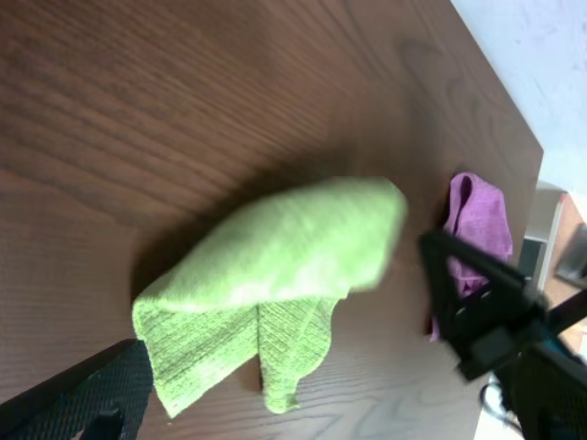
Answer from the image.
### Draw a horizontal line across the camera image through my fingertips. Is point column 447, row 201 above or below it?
Above.

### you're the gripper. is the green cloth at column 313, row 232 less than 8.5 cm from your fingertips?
No.

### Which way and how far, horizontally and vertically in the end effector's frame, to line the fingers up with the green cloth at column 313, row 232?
1.1 cm left / 6.3 cm down.

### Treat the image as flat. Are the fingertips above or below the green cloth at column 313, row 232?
Below.

